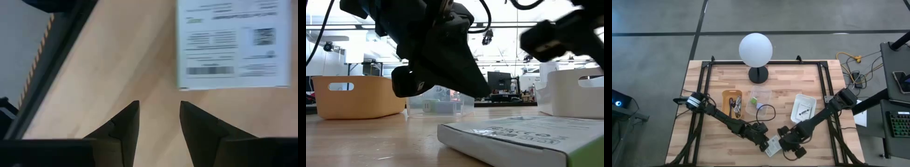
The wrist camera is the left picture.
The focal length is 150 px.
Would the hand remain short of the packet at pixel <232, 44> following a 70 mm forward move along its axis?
No
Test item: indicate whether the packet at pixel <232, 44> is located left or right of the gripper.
Right
